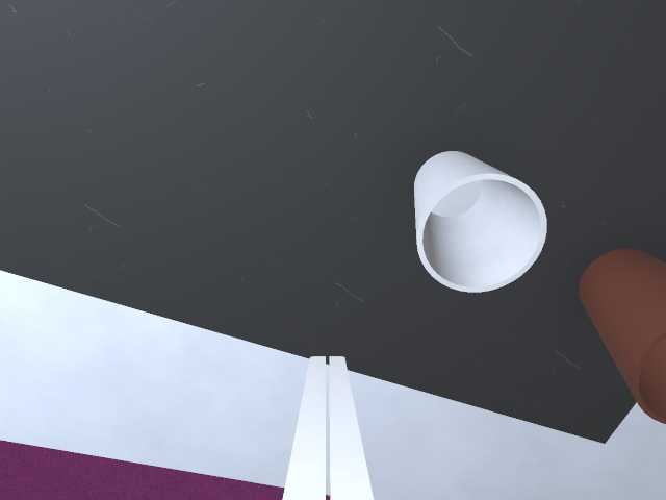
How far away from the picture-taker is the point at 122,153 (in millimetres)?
330

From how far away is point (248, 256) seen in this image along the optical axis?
361 millimetres

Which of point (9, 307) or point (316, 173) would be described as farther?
point (9, 307)

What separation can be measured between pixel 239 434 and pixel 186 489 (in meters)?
1.506

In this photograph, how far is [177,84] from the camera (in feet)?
1.024

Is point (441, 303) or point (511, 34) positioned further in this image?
point (441, 303)

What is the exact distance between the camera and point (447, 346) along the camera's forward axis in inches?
15.43

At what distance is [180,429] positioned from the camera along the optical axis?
0.429 metres

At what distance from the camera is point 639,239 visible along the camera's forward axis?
1.162 ft

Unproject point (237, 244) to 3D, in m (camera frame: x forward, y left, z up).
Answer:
(0.357, 0.065, 0.004)

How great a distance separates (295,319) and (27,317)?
0.197 metres

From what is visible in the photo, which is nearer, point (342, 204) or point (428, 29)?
point (428, 29)

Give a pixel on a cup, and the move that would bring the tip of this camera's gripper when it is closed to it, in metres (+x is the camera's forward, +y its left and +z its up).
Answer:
(476, 223), offset (0.165, -0.091, 0.052)

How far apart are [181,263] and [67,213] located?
81mm

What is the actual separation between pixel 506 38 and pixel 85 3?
0.240 metres

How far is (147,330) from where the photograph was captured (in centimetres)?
38.8

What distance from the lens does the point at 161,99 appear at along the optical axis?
0.316 m

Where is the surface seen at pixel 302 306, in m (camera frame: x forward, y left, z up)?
(0.378, 0.022, -0.041)
